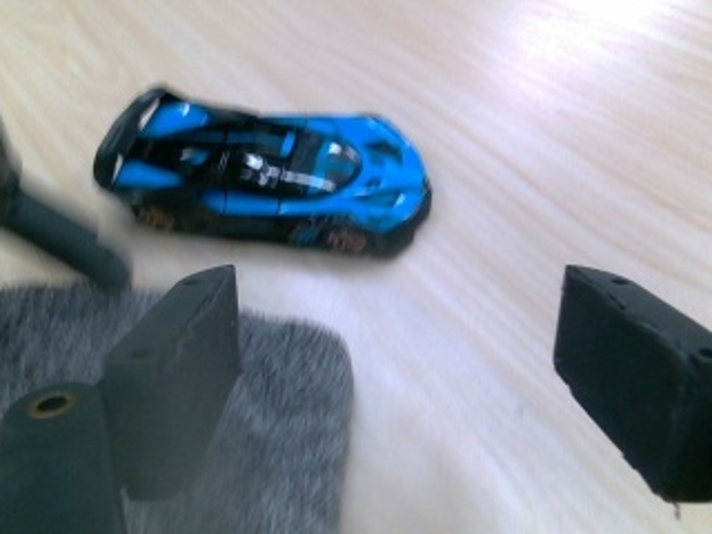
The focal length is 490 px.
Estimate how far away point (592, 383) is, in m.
0.087
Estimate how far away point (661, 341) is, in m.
0.071
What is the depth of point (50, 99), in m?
0.297
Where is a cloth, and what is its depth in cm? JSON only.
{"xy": [290, 434], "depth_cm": 16.0}
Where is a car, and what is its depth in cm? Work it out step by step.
Location: (268, 176)
Edge pixels: (98, 151), (427, 194)
Size in the image = sqrt((427 - 98)^2 + (194 - 151)^2) = 332 px
Physical size: about 15.2 cm
Depth = focal length * physical size / size in the image = 490 * 15.2 / 332 = 22.4 cm
